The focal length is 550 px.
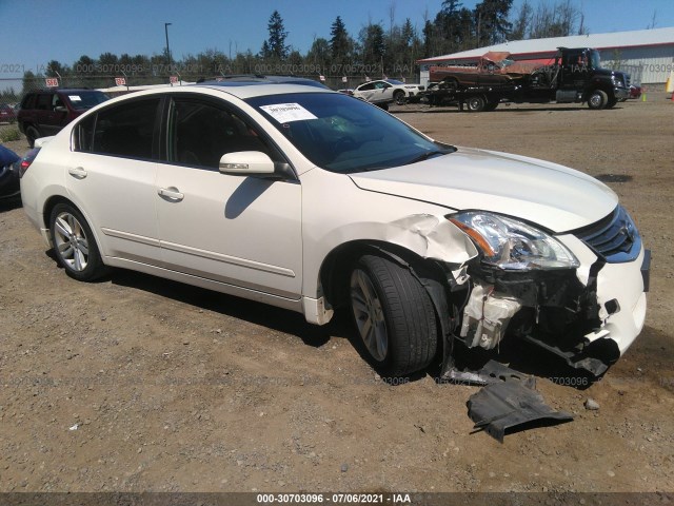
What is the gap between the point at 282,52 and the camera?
72.4 meters

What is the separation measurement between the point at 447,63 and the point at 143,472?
191 feet

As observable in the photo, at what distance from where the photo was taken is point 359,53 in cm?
7312

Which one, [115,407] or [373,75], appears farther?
[373,75]

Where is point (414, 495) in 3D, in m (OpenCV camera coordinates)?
(0.34, 1.06, 2.41)

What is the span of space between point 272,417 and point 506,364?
1430 mm

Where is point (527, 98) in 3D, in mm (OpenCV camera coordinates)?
(8564, -6951, 24875)

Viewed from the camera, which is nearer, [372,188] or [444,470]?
[444,470]

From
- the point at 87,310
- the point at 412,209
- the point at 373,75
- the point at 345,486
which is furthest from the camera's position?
the point at 373,75

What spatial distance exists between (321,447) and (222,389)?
817mm

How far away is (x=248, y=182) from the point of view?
3.53 m

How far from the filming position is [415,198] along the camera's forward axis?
9.76ft

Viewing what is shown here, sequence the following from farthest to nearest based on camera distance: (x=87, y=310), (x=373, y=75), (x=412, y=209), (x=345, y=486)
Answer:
(x=373, y=75), (x=87, y=310), (x=412, y=209), (x=345, y=486)

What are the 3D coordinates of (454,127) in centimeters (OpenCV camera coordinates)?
(405, -434, 1905)

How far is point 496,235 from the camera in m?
2.77

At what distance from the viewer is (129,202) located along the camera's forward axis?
420 cm

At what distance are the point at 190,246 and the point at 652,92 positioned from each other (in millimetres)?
44385

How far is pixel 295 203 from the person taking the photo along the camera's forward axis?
332cm

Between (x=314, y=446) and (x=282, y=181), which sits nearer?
(x=314, y=446)

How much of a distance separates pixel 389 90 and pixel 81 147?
88.4ft

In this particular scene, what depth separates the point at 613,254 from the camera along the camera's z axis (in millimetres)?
2859

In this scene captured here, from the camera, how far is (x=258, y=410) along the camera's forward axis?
10.0 ft

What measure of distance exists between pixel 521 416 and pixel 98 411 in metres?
2.30
